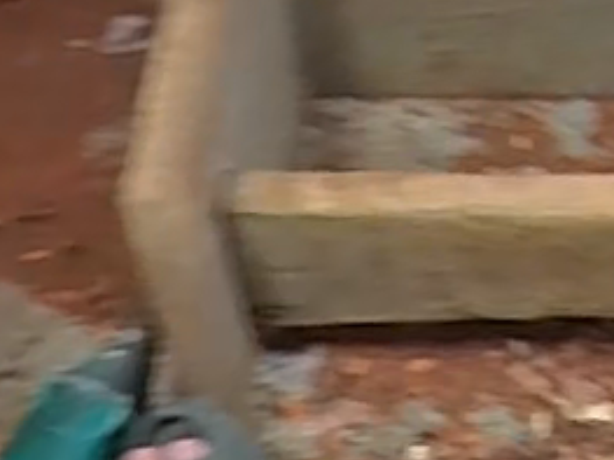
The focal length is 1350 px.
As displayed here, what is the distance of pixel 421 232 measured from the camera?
2.128 ft

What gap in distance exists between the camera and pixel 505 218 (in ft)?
2.089

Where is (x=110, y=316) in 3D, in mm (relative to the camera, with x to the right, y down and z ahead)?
(-112, 50, 816)

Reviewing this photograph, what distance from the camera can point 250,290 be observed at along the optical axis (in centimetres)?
70.6

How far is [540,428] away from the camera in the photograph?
745mm

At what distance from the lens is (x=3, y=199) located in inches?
35.16

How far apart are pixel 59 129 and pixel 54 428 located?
0.278 meters

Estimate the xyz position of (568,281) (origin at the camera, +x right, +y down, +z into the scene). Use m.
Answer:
(0.132, 0.026, 0.676)

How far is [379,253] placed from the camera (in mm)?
657

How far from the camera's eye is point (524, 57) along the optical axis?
0.881 metres

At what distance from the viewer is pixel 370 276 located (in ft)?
2.208

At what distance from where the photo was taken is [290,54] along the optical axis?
2.802 feet

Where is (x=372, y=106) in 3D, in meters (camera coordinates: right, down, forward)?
(0.044, -0.083, 0.911)
